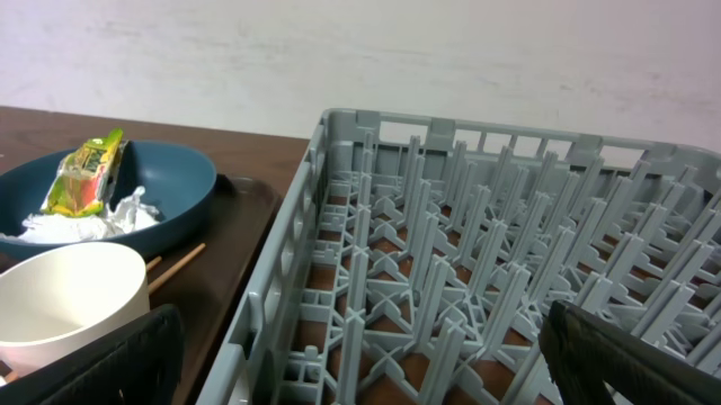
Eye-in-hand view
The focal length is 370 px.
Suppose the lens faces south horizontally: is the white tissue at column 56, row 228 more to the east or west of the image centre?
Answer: east
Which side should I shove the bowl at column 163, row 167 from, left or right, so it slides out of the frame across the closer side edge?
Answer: right
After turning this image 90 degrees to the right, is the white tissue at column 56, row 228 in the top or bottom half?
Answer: top
